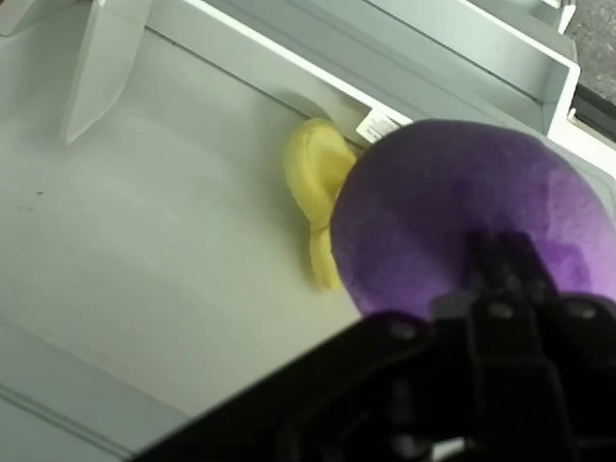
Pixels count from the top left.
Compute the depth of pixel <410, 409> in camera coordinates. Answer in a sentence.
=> Seen from the camera, pixel <410, 409> lies at a depth of 12.4 centimetres.
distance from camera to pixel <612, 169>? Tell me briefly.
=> By my estimate, pixel <612, 169> is 118.4 centimetres from the camera.
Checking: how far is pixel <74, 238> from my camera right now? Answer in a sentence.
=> From where the picture was taken, pixel <74, 238> is about 46.9 centimetres away.
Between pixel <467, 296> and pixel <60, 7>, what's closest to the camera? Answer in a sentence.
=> Comparing pixel <467, 296> and pixel <60, 7>, the smaller distance from the camera belongs to pixel <467, 296>.
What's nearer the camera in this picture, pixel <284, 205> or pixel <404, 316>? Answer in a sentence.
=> Between pixel <284, 205> and pixel <404, 316>, the one more in the foreground is pixel <404, 316>.
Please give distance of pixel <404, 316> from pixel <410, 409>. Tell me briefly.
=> The distance of pixel <404, 316> from pixel <410, 409> is about 1.6 centimetres.
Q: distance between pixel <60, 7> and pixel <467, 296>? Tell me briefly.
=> Pixel <60, 7> and pixel <467, 296> are 39.6 centimetres apart.
